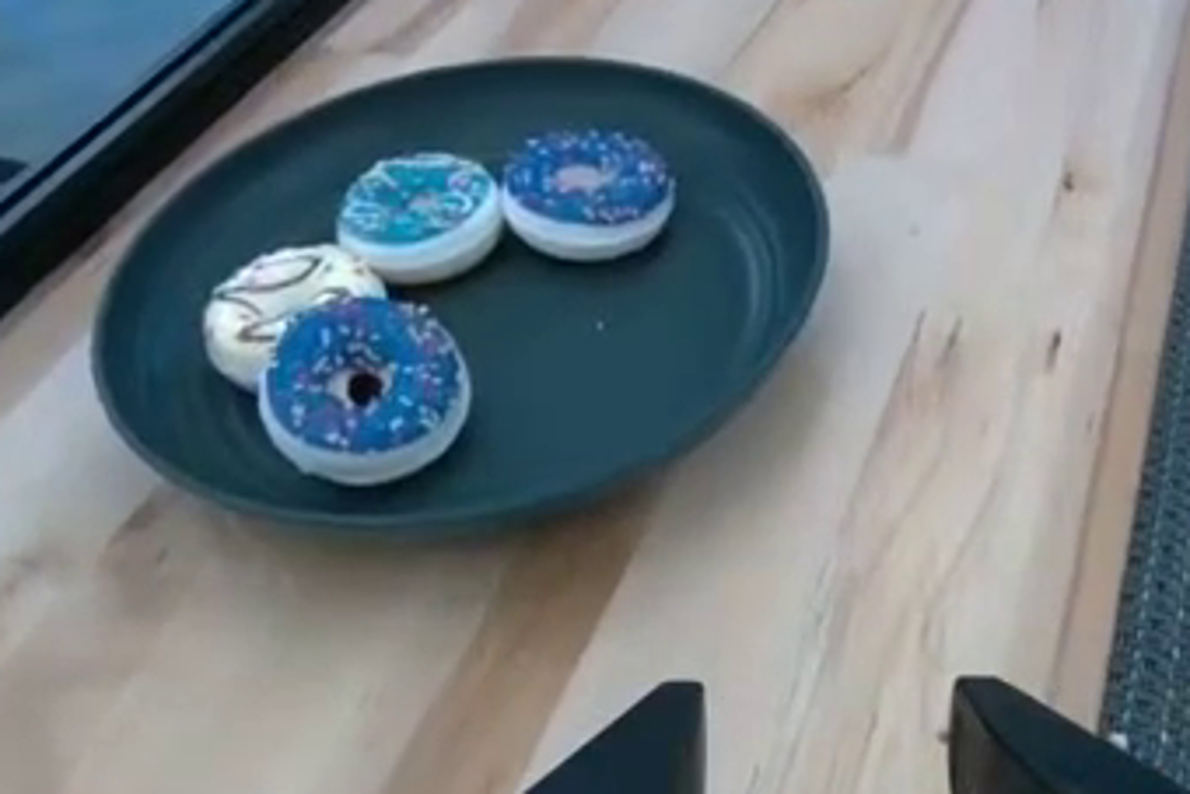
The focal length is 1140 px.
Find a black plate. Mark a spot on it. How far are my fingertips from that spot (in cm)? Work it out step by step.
Where the fingertips would meet: pixel (838, 741), depth ≈ 11.0 cm
Black plate: pixel (694, 302), depth ≈ 31.1 cm
Ahead = object depth - fingertip depth = 31.1 - 11.0 = 20.1 cm
Right of the fingertips ≈ -2.1 cm
Down from the fingertips ≈ -8.5 cm
Straight-line distance = sqrt(ahead^2 + right^2 + down^2) = sqrt(20.1^2 + (-2.1)^2 + (-8.5)^2) = 21.9 cm
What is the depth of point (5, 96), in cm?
183.4
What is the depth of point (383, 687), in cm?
24.6
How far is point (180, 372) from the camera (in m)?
0.297
